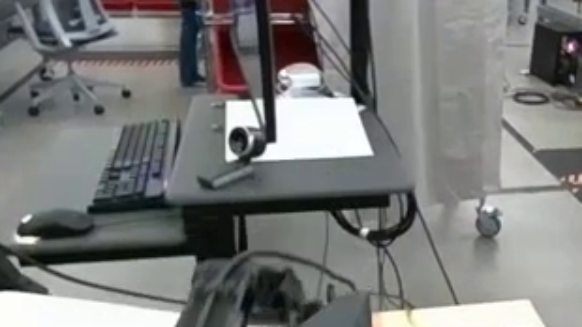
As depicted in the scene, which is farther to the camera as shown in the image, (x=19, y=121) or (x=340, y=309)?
(x=19, y=121)

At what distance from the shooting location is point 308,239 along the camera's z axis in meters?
2.71

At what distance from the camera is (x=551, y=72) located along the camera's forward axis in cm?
541.2

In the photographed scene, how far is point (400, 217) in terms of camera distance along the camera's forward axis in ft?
5.59

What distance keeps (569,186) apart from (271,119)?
2.87 m

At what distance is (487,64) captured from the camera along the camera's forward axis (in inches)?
100.21

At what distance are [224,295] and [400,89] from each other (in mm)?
2136

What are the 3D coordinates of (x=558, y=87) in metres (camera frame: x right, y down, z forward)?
(2.463, -0.724, 5.308)

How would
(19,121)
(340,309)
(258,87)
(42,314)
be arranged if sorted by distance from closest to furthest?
(340,309) < (42,314) < (258,87) < (19,121)

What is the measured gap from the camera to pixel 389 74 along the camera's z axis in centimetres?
247.4

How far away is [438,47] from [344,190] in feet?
4.95

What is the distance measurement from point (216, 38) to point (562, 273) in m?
1.80

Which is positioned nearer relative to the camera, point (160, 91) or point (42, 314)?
point (42, 314)

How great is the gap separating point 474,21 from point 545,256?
117.7cm

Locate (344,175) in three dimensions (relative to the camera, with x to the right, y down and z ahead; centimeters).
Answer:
(11.0, 2.4, 121.5)

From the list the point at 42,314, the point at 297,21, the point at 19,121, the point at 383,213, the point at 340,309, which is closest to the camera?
the point at 340,309

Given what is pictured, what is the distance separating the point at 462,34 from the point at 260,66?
1.61 meters

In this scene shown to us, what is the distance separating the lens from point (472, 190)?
9.128 feet

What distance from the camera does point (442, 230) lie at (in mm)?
3018

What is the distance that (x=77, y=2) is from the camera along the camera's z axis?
4990 mm

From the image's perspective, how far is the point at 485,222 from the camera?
2.92 metres

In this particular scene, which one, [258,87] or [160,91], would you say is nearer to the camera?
[258,87]

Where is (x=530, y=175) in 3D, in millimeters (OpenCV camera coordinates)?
(1501, 67, 3616)
